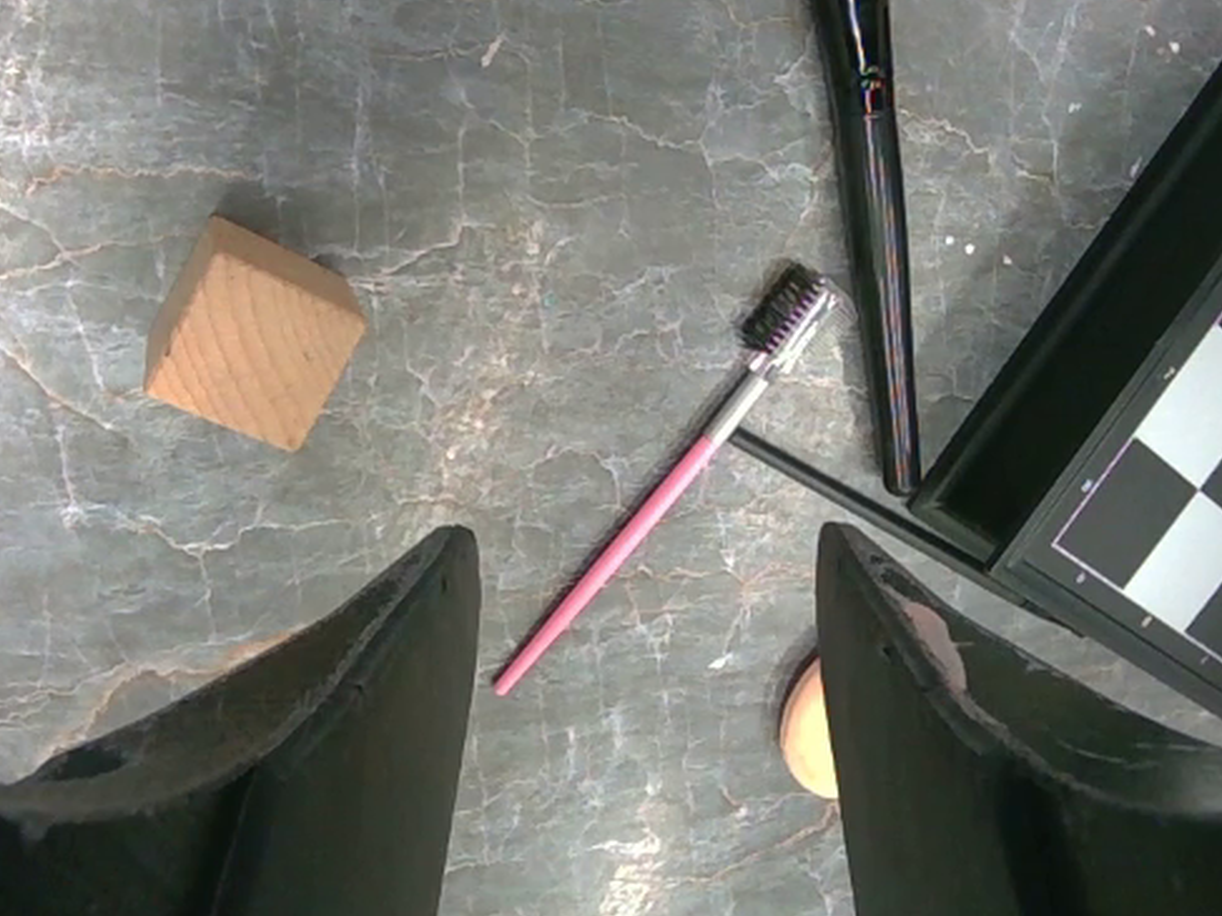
[request] If the wooden cube @ (259, 327) were pushed to the left in the image, would it end up nearer the photo's centre?
[reply] No.
[request] Would the wooden cube @ (259, 327) appear on the right or left if this photo were shown mirrored?
[reply] Right.
